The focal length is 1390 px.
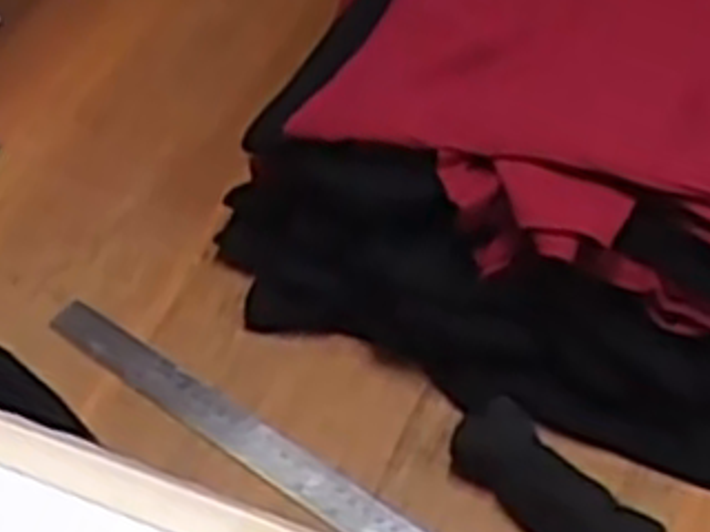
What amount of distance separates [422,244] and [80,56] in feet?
1.239

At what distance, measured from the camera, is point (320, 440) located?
845mm

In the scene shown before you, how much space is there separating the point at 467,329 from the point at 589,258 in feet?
0.312

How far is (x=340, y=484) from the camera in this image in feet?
2.632

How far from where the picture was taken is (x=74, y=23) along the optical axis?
108.2cm

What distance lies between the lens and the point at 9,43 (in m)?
1.048

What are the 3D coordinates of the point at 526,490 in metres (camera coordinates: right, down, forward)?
(0.098, 0.128, 0.796)

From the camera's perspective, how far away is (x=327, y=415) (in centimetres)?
85.0

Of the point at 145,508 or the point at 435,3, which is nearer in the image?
the point at 145,508

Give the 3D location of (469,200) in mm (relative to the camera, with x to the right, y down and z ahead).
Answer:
(65, -37, 787)

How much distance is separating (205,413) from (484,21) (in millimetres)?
355

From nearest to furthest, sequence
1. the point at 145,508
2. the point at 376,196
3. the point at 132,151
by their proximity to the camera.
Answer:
the point at 145,508, the point at 376,196, the point at 132,151

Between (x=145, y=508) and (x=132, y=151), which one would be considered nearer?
(x=145, y=508)

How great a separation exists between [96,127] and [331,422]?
29.6 centimetres

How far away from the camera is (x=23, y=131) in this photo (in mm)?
973

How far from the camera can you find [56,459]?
62.3cm

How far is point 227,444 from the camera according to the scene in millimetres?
821

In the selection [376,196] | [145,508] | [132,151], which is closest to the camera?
[145,508]

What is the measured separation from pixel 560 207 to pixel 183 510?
0.947 ft

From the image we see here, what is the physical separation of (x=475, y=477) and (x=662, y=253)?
0.167 m

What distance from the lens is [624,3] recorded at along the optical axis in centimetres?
101.4

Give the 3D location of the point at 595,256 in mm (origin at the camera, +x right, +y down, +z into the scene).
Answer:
(133, -6, 767)
